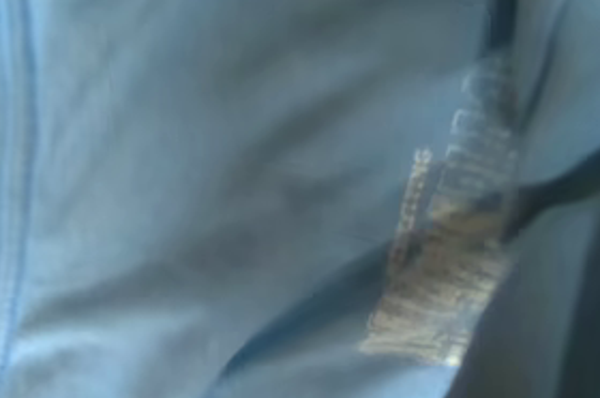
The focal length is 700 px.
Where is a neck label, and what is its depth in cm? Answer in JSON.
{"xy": [448, 240], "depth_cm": 17.1}
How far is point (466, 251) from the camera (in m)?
0.17
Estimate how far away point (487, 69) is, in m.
0.15
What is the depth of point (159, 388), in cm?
20.7
